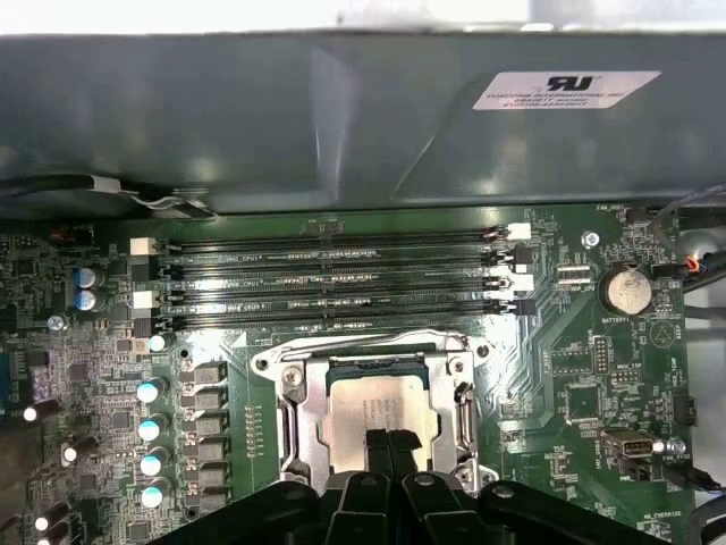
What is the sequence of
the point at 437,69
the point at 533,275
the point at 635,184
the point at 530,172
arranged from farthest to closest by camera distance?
the point at 533,275 → the point at 635,184 → the point at 530,172 → the point at 437,69

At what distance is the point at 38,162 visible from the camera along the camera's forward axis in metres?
0.121

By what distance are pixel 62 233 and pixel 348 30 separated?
6.88 inches

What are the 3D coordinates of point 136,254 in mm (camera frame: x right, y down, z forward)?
(-84, -9, 168)

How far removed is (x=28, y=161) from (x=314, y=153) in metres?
0.077

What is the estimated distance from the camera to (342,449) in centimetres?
18.2

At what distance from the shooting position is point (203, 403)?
0.590ft

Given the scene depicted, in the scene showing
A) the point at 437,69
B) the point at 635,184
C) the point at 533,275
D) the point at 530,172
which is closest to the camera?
the point at 437,69

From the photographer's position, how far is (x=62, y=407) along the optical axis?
0.182 m

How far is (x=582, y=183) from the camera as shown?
0.167 m

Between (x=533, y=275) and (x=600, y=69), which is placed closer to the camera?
(x=600, y=69)

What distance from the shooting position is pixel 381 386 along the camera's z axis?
18.4 cm

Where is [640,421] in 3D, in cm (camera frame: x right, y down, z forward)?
(12.6, 6.5, 20.1)

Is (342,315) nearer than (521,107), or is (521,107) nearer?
(521,107)

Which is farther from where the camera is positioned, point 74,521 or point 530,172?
point 74,521

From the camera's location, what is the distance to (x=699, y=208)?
219 millimetres

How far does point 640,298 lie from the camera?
0.195 m

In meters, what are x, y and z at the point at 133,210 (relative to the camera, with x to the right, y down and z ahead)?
(-0.090, -0.027, 0.178)

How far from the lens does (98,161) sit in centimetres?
12.3

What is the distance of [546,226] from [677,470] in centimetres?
12.4

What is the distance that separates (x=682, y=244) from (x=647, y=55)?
0.607 feet

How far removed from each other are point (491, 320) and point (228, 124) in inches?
5.55

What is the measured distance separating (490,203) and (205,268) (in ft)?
0.401
